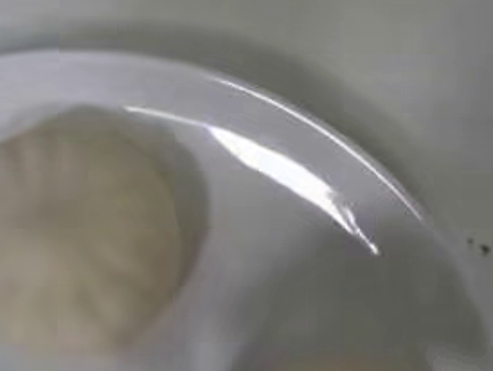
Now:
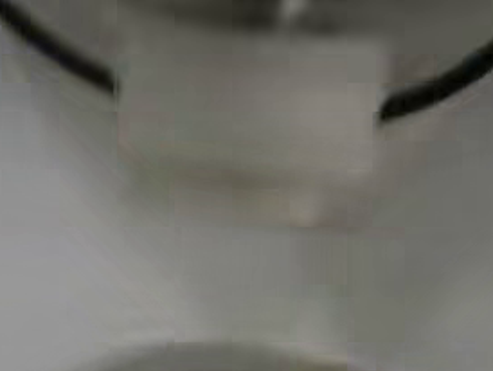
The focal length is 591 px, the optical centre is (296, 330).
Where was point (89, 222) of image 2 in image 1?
out of view
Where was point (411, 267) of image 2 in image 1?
out of view
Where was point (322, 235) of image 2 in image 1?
out of view
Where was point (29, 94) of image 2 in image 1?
out of view
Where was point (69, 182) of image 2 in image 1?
out of view
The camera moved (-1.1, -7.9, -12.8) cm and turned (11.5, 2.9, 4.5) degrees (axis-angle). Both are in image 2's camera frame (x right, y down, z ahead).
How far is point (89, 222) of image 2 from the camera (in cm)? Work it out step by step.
In image 1: out of view, so can't triangulate
Estimated depth: about 37.8 cm
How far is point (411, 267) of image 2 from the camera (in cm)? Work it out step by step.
In image 1: out of view, so can't triangulate
Estimated depth: about 40.0 cm
